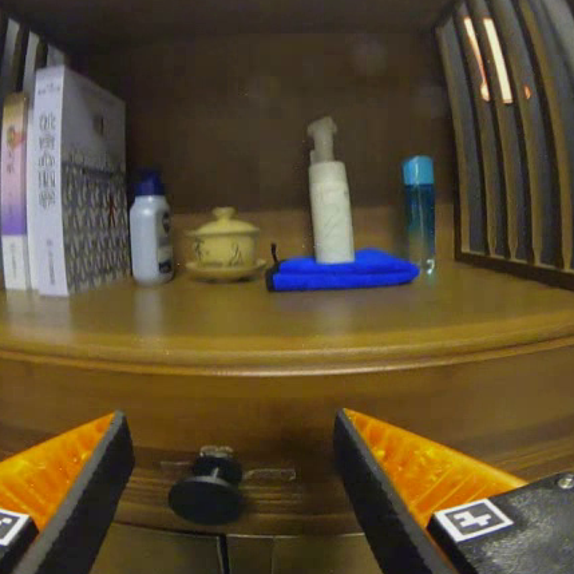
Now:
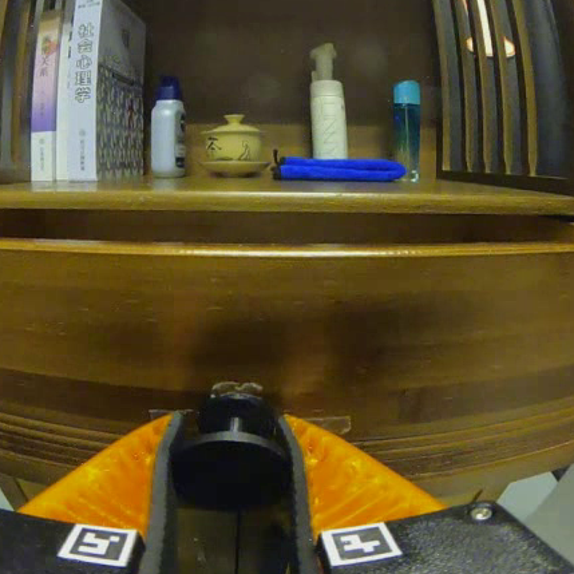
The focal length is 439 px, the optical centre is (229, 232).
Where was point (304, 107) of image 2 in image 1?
[303, 194]
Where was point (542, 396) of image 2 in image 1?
hidden
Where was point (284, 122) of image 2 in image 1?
[281, 209]
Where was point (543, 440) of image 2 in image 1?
hidden
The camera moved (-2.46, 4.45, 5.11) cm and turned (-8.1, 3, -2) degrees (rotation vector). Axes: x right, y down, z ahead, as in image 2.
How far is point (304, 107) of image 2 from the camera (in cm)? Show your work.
Same point in image 1: (303, 194)
Lens distortion: too large to triangulate
Depth by eye ≈ 62.7 cm
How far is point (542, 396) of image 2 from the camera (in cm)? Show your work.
Same point in image 1: hidden, so can't triangulate
Depth by eye ≈ 15.0 cm
